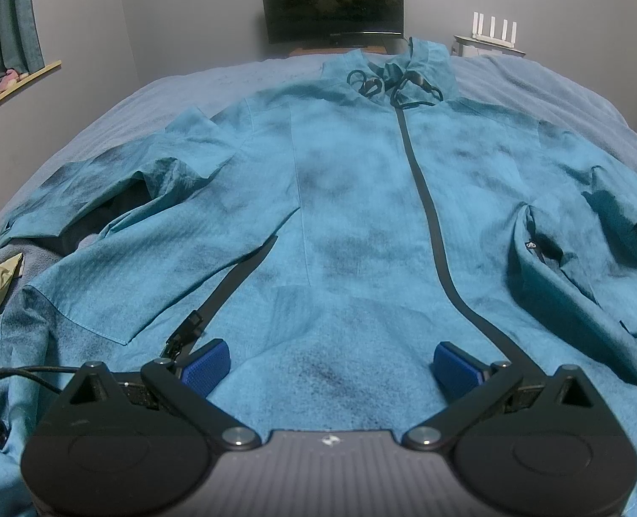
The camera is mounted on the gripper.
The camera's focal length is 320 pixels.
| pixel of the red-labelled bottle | Red-labelled bottle not visible |
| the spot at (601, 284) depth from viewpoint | 0.26 m |
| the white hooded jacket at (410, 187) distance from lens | Not visible |
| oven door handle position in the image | Not in frame |
